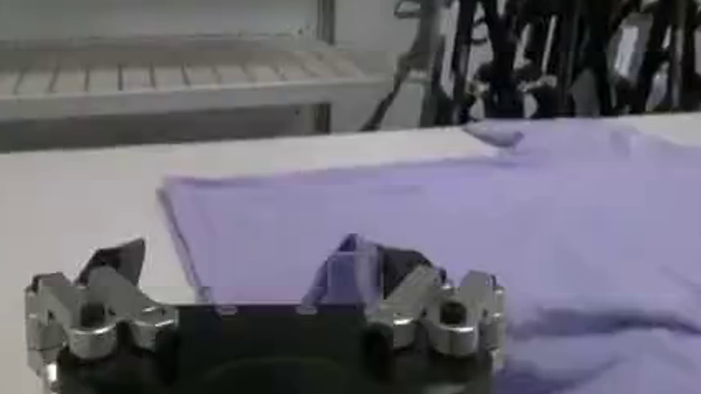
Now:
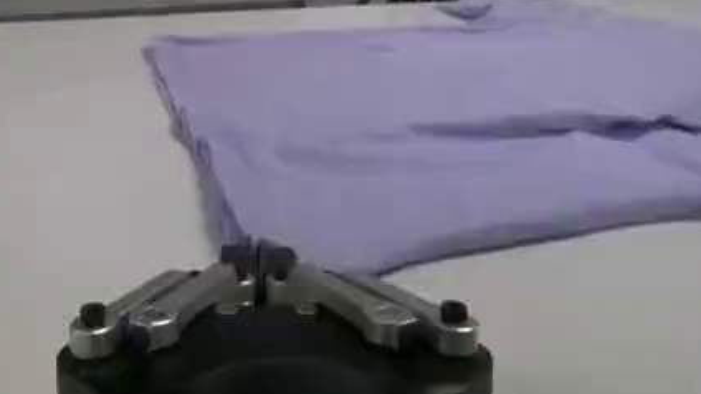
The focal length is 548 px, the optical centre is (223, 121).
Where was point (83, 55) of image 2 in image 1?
[116, 198]
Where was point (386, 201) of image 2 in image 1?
out of view
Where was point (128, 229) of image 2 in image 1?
out of view
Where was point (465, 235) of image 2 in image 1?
out of view
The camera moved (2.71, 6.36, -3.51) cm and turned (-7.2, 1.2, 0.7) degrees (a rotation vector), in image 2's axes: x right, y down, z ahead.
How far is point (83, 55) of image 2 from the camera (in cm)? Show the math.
In image 1: (116, 198)
Lens distortion: small
Corrected for the turn = (116, 198) rotated by (7.2, -1.2, -0.7) degrees = (106, 130)
Parallax in y = 130 - 55 = 75 px
Pixels from centre = 130 - 121 = 9 px
Depth = (focal length · move down - pixels from centre · move ahead) / parallax = (548 · 6.36 - 9 · (-3.51)) / 75 = (3485.28 - (-31.59)) / 75 = 3516.87 / 75 = 46.9 cm
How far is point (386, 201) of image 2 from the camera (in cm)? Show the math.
In image 1: out of view, so can't triangulate
Depth by eye ≈ 28.7 cm
